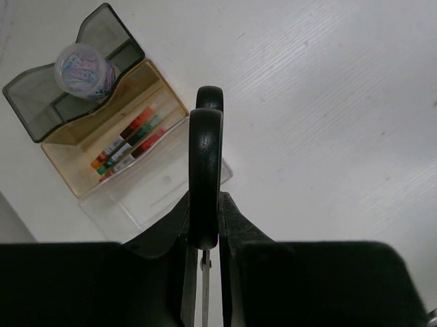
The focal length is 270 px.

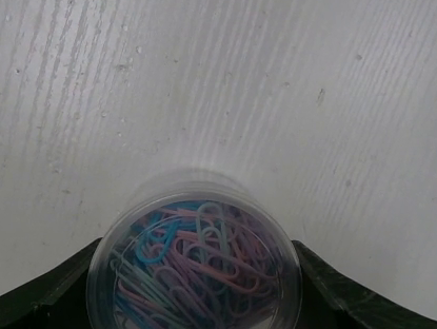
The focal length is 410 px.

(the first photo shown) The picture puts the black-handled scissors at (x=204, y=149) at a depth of ten centimetres.
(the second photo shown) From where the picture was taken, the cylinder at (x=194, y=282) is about eleven centimetres away.
